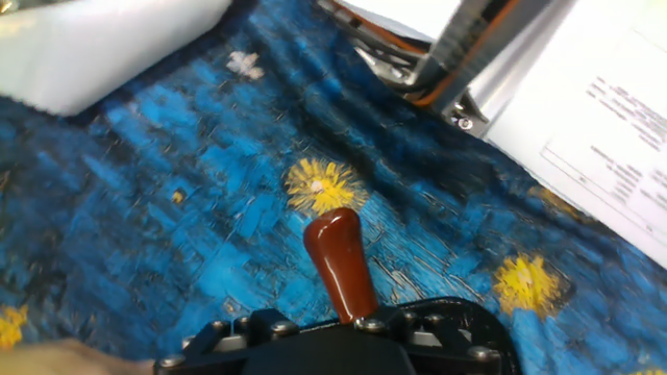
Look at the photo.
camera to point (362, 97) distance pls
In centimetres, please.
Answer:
35.9 cm
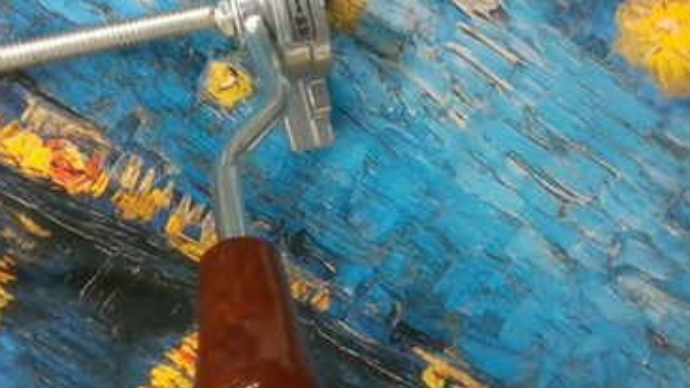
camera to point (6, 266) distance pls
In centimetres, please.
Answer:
43.5 cm
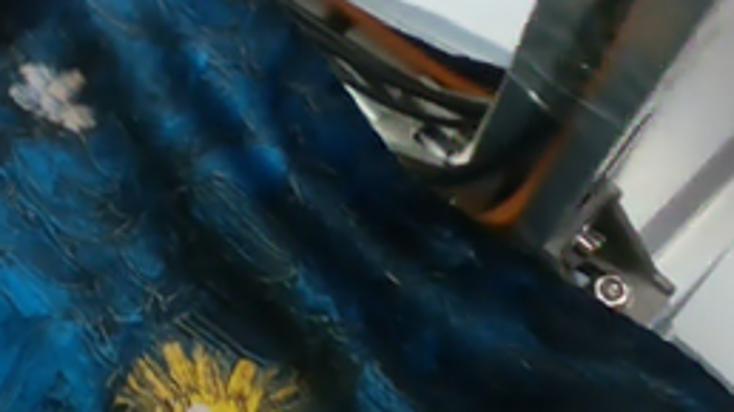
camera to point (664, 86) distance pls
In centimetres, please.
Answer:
25.9 cm
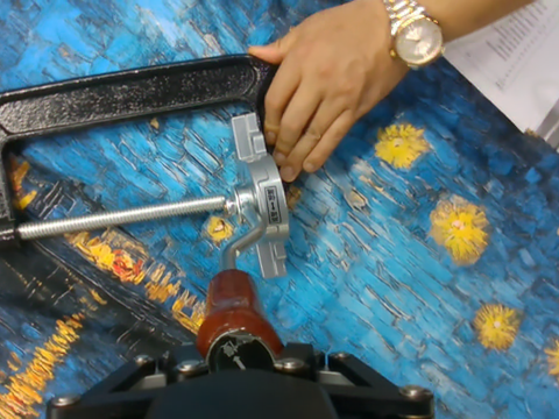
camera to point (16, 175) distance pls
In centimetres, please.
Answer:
45.4 cm
